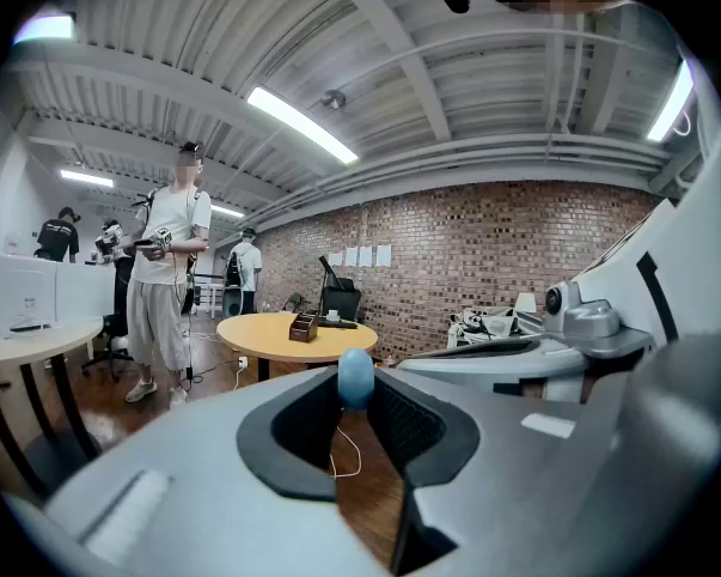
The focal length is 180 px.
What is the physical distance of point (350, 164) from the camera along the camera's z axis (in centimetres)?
255.4

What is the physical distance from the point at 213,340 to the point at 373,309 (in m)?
2.63

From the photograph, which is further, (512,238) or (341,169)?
(341,169)

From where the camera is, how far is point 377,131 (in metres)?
1.83

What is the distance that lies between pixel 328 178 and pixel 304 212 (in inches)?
51.15

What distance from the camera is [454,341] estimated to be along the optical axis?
1418 millimetres

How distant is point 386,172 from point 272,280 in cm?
349.3

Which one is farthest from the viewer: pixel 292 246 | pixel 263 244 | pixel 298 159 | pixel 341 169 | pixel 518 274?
pixel 263 244

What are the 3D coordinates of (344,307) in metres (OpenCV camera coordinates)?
(-0.205, 0.247, 2.369)

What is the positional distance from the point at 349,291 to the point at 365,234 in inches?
37.17

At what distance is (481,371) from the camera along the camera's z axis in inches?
2.78

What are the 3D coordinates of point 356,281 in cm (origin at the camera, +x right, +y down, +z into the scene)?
(-5.4, -10.0, 272.5)

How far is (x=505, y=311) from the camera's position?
4.656ft

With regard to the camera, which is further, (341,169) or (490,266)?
(341,169)

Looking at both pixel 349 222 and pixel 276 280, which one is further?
pixel 276 280

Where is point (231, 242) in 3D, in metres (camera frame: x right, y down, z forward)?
(-3.655, -1.290, 4.322)

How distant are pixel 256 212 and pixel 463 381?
16.117 ft

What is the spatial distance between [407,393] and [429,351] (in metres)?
2.30

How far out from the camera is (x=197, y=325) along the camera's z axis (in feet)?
9.23

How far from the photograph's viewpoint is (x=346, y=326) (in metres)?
1.27

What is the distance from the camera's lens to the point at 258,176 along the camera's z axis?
290.1 cm

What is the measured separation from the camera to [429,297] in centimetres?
212.7

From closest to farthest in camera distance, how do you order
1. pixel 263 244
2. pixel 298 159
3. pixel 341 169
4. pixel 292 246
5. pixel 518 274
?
pixel 518 274
pixel 298 159
pixel 341 169
pixel 292 246
pixel 263 244
